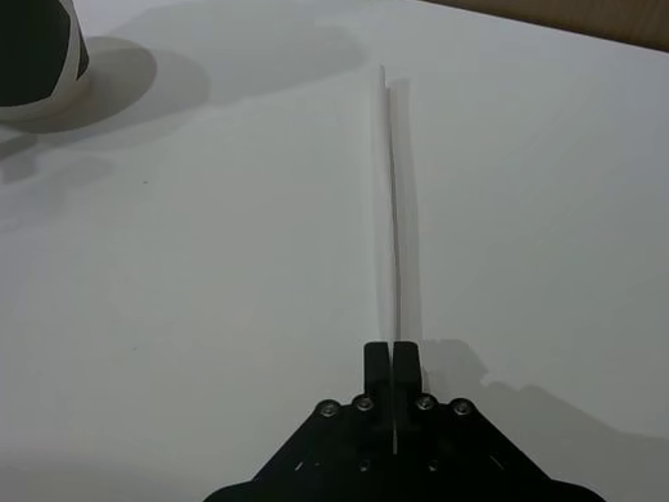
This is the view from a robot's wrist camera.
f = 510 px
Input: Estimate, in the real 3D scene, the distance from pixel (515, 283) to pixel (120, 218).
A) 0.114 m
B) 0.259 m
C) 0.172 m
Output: C) 0.172 m
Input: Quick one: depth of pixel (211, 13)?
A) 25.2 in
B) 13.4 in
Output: B) 13.4 in
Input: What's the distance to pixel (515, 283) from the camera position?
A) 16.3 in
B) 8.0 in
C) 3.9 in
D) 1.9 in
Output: B) 8.0 in
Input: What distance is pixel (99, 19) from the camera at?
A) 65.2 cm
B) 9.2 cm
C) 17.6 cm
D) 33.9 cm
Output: D) 33.9 cm
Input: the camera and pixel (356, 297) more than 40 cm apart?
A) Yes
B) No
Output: B) No
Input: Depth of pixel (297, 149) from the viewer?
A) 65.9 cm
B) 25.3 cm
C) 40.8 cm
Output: B) 25.3 cm
